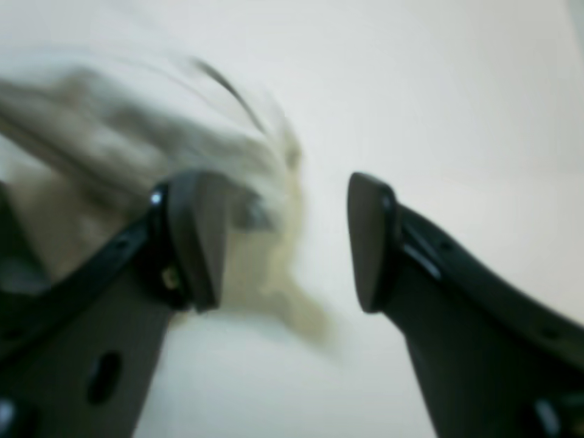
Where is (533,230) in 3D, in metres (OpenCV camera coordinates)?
(0.197, 0.009, 0.274)

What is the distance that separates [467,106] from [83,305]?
14.23 inches

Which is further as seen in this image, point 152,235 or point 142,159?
point 142,159

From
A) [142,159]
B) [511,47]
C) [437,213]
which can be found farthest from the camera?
[511,47]

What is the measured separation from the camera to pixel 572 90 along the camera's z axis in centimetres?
35.1

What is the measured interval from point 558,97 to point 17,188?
18.06 inches

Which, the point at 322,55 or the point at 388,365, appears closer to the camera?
the point at 388,365

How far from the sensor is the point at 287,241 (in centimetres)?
24.9

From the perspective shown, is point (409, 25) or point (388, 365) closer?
point (388, 365)

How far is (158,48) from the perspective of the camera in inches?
12.79

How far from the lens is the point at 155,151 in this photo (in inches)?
7.13

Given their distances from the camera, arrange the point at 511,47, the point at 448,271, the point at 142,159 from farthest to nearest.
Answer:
the point at 511,47 > the point at 142,159 > the point at 448,271

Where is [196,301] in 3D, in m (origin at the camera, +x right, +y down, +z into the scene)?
(-0.027, 0.024, 0.095)

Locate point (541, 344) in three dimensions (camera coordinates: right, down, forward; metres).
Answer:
(0.038, 0.019, 0.051)

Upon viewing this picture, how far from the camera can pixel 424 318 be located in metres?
0.07

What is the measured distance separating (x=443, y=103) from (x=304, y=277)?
0.732 feet

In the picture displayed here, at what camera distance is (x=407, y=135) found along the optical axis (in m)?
0.30

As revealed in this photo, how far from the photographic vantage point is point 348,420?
206 millimetres

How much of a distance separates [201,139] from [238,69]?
0.570 ft

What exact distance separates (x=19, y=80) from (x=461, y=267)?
20.3cm

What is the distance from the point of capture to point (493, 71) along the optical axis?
35.2 cm

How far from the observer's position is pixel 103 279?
6.9 centimetres

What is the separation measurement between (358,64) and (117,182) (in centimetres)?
26.6
